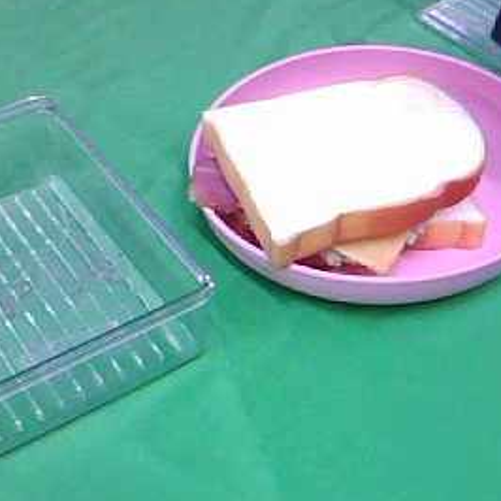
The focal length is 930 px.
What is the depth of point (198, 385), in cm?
45.8
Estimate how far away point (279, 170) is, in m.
0.482
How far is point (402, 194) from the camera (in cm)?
46.9
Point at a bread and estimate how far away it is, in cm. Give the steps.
Pixel: (351, 161)
Endpoints: (234, 191), (475, 123)
Span in the image = sqrt((475 - 234)^2 + (191 - 123)^2) = 250 px
Physical span: about 13.9 cm
Depth = focal length * physical span / span in the image = 930 * 13.9 / 250 = 51.7 cm
